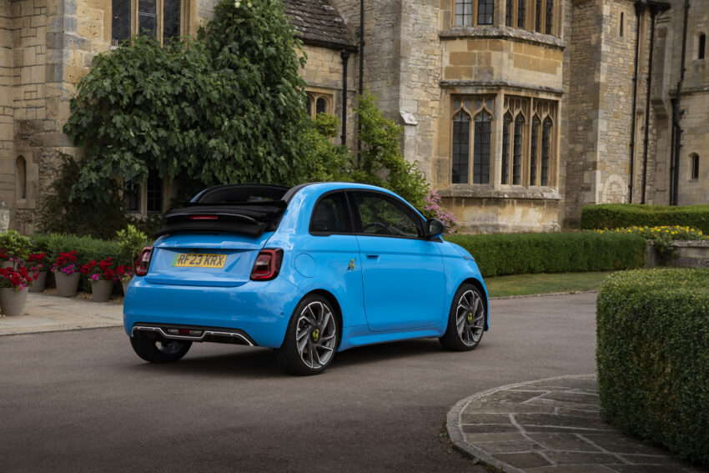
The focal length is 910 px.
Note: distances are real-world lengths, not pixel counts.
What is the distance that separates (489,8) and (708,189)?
12421 millimetres

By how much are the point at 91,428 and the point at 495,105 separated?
67.3 feet

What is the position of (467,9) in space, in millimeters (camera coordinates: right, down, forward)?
(3108, -6239, 25078)

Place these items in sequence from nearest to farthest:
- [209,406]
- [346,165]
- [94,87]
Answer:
1. [209,406]
2. [94,87]
3. [346,165]

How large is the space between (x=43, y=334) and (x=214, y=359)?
8.74 feet

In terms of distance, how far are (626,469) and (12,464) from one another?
332 centimetres

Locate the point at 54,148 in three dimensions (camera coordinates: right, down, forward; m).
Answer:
(-5.39, -1.59, 16.41)

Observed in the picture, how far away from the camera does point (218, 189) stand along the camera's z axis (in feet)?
29.3

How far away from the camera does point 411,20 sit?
2447cm

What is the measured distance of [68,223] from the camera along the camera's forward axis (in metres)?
16.2

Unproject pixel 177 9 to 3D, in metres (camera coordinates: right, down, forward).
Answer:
(-3.63, -4.64, 18.66)

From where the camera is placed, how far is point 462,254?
384 inches

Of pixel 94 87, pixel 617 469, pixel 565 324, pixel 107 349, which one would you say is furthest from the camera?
pixel 94 87

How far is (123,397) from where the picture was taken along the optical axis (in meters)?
6.82

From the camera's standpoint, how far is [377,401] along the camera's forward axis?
267 inches

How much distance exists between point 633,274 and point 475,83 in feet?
62.0

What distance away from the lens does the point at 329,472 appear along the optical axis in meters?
4.88

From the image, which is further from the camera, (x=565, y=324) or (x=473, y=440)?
(x=565, y=324)

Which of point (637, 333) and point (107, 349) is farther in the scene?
point (107, 349)

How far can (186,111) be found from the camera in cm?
1691

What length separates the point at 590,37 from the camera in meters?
29.4

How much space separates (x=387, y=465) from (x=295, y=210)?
3.28 meters

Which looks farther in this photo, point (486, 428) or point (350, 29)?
point (350, 29)
